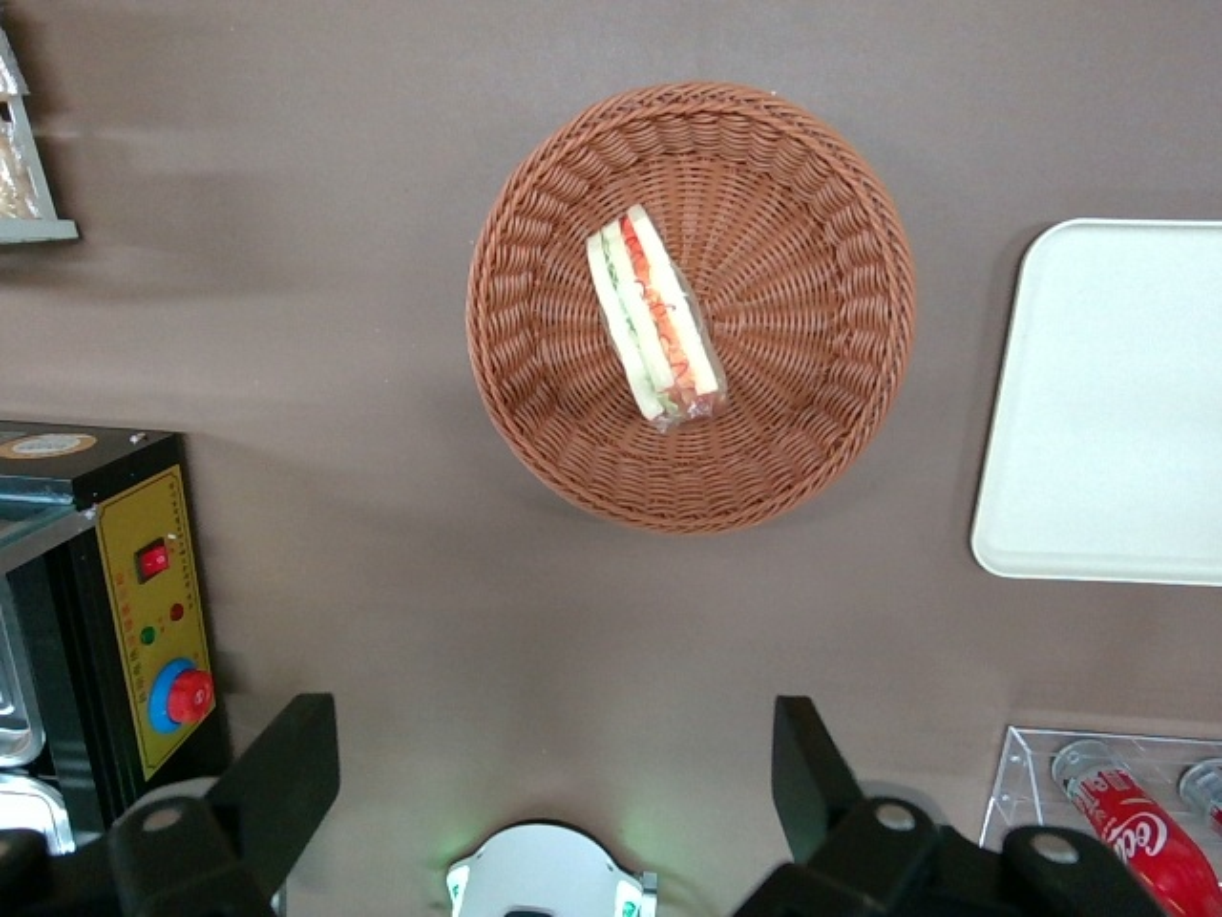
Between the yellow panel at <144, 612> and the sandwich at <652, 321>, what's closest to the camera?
sandwich
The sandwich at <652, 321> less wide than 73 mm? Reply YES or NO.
YES
